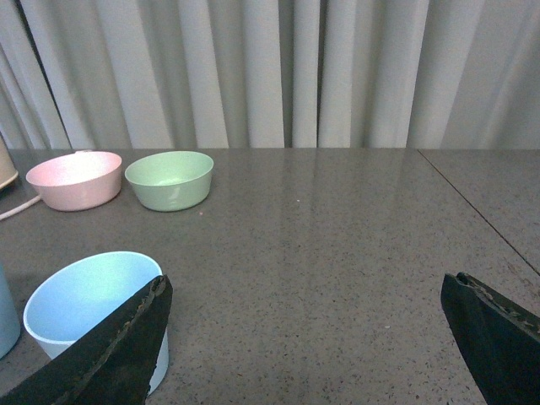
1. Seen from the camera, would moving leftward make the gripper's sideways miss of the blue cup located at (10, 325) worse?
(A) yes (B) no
(B)
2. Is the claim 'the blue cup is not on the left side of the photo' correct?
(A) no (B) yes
(A)
